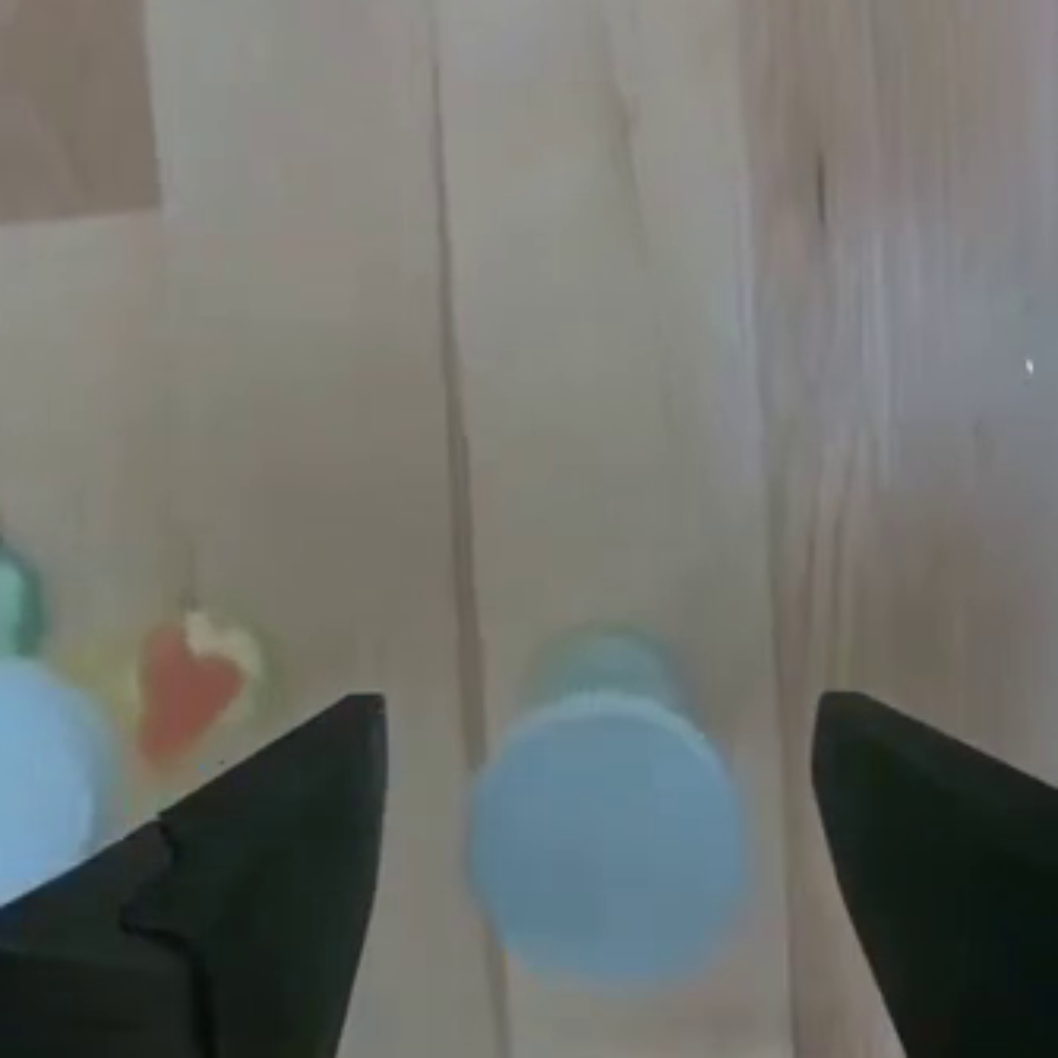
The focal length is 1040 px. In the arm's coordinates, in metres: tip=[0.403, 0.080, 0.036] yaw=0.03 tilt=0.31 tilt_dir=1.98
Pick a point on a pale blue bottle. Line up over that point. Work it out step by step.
Pale blue bottle: pixel (604, 841)
Where the gripper would land: (605, 734)
Gap right in the image: about 0.001 m
Gap up in the image: about -0.006 m
Image right, in the arm's axes = (cos(yaw), sin(yaw)) = (cos(0.03), sin(0.03)) = (1.000, 0.030)
Image up, in the arm's axes = (-sin(yaw), cos(yaw)) = (-0.030, 1.000)
Move = gap right * image right + gap up * image up = 0.001 * (1.000, 0.030) + (-0.006) * (-0.030, 1.000) = (0.001, -0.006) m
New position = tip + move = (0.403, 0.080) + (0.001, -0.006) = (0.404, 0.074) m
Length of the move = sqrt(0.001^2 + (-0.006)^2) = 0.006 m
Lined up to begin with (within 0.02 m)? 0.006 < 0.02, so yes
